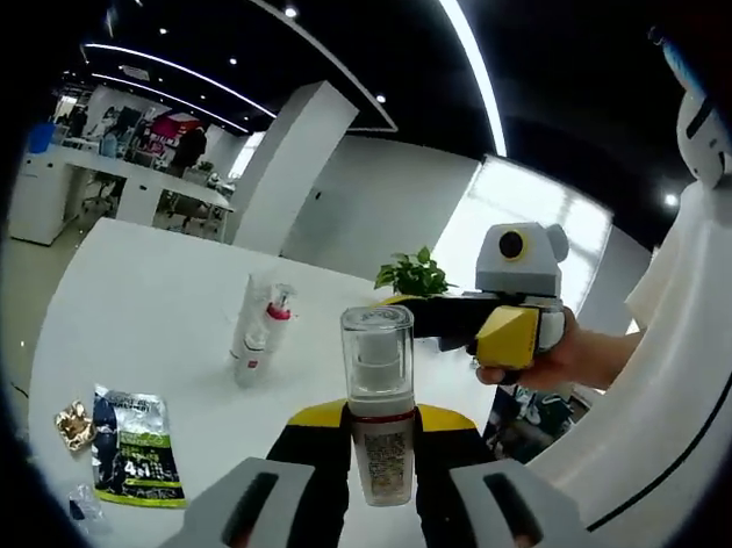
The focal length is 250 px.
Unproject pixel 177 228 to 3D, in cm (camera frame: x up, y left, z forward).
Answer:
(63.6, 243.7, 244.1)

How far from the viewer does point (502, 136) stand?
1.784m

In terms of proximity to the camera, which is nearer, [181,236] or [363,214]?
[181,236]

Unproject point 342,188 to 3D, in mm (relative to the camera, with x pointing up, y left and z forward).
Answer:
(1244, 353, 3423)

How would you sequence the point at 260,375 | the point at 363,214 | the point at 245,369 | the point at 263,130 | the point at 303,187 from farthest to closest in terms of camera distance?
1. the point at 263,130
2. the point at 363,214
3. the point at 303,187
4. the point at 260,375
5. the point at 245,369

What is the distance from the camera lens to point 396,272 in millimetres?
1228

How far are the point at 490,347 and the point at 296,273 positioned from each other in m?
1.092

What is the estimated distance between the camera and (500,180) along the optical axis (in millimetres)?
2387

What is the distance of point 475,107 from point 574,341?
9.070 ft

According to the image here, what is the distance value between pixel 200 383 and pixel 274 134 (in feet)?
9.618

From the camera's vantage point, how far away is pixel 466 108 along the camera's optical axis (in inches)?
81.30

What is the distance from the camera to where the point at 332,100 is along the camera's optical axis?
2382 millimetres

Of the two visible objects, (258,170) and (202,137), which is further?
(202,137)

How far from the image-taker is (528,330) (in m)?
0.093

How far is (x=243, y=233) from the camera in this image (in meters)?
2.499

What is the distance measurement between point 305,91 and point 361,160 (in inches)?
54.01

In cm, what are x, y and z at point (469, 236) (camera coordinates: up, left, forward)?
(42.5, -112.6, 249.2)

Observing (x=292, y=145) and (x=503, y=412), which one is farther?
(x=292, y=145)

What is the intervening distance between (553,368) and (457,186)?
284.0cm

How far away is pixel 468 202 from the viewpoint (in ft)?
8.354

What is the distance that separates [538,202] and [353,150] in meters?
2.714

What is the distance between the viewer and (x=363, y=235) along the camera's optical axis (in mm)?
3113

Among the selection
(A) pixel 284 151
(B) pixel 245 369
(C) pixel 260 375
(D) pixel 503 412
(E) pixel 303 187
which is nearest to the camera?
(B) pixel 245 369
